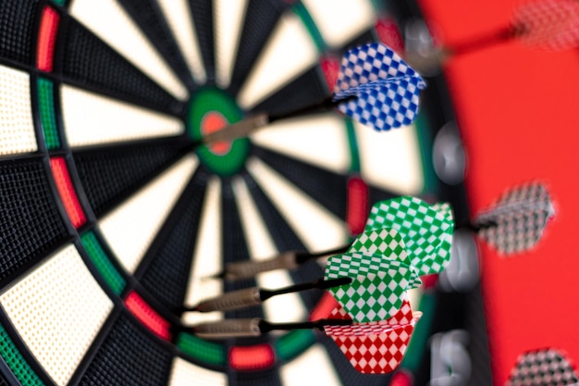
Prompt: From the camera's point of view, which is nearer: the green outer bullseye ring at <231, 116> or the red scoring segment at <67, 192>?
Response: red scoring segment

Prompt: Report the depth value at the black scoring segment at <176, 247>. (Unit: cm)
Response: 51.9

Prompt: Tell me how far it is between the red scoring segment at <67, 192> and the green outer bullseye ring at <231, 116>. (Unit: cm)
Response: 11.6

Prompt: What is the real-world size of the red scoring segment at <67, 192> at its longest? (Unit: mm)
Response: 30

